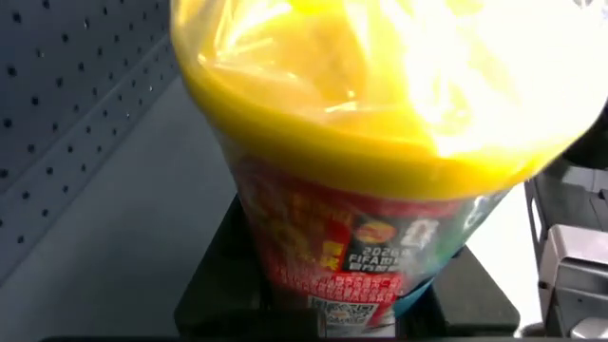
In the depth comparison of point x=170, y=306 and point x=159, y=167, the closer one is point x=170, y=306.
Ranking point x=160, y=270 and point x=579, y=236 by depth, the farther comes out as point x=579, y=236.
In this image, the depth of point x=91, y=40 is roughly 27.2 cm.
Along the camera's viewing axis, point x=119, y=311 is 22.0 cm out.
